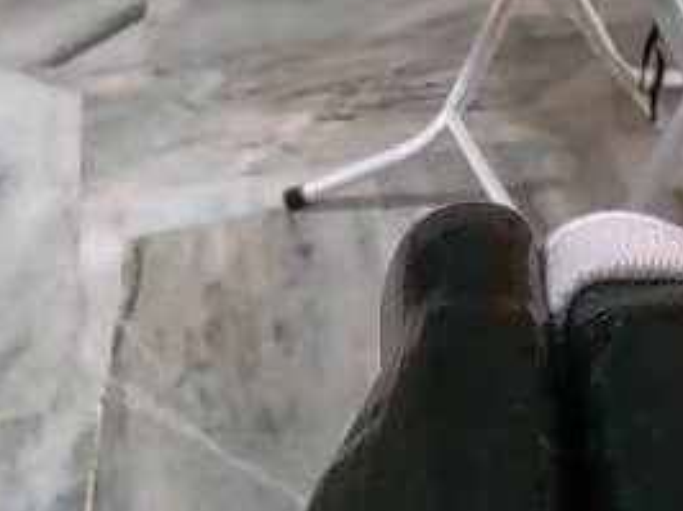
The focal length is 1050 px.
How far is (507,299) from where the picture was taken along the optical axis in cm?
7.9

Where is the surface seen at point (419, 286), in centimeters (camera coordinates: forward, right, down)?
(8.3, 0.6, 0.2)

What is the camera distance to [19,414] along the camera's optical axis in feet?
3.781

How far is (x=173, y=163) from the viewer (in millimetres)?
1423

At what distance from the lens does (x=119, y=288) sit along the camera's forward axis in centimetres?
126.5

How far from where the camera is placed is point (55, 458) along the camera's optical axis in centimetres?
110.4

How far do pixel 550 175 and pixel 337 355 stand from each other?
38.1 cm

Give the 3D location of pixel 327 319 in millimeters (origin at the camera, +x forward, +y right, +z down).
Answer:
(1187, -12, 70)

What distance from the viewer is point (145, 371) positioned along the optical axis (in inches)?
45.99

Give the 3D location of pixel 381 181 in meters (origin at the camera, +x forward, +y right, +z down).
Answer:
(1.347, 0.054, -0.097)

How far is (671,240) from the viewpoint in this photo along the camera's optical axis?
86 millimetres

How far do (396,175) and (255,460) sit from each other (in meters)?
0.448

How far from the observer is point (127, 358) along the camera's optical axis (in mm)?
1187

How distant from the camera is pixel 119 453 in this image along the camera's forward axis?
1.097m

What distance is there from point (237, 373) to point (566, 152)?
0.517m
